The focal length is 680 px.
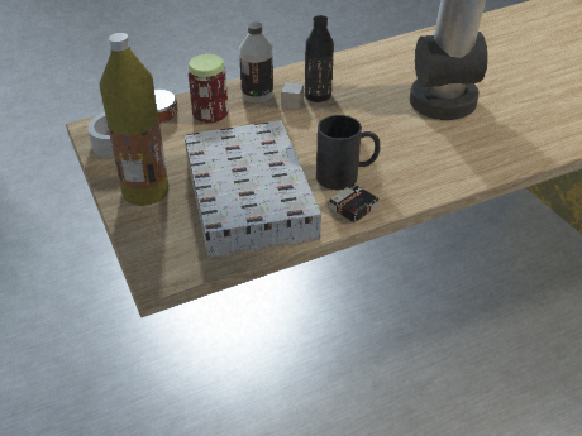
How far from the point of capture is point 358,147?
120.4 cm

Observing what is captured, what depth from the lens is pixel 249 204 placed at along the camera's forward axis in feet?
3.700

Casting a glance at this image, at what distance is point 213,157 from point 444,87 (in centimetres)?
48.9

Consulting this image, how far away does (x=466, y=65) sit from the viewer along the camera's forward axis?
4.393 feet

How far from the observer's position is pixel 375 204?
1.197 metres

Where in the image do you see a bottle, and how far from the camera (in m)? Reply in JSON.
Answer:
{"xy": [256, 66], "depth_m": 1.399}

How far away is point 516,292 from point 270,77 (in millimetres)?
974

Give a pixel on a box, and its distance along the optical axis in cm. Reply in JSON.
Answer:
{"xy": [251, 188], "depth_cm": 115.7}

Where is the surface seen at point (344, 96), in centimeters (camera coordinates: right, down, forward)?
(11.3, -25.9, 147.2)

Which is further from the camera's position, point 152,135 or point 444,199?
point 444,199

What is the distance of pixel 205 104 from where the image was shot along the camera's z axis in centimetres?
136.4

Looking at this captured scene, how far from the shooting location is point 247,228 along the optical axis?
1.091 meters

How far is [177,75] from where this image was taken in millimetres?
2841

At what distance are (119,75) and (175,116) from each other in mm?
376

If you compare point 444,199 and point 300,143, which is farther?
point 300,143

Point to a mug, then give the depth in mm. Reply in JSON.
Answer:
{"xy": [340, 152], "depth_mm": 1186}

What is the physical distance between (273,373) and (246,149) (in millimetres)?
725

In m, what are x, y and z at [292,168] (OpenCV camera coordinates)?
(0.002, -0.086, 1.198)

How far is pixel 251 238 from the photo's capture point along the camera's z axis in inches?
43.61
